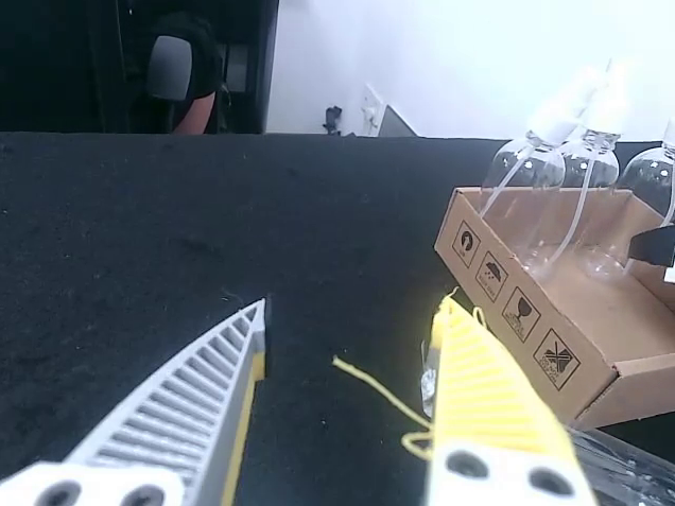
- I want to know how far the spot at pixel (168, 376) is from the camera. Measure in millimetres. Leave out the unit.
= 99
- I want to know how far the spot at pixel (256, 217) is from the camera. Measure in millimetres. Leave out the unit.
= 372
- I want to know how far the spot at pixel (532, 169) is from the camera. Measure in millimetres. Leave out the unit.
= 303
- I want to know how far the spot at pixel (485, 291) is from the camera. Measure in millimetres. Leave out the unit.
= 309
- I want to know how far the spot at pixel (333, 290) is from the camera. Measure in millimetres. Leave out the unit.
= 320
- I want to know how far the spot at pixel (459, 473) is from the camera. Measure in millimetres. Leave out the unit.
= 78
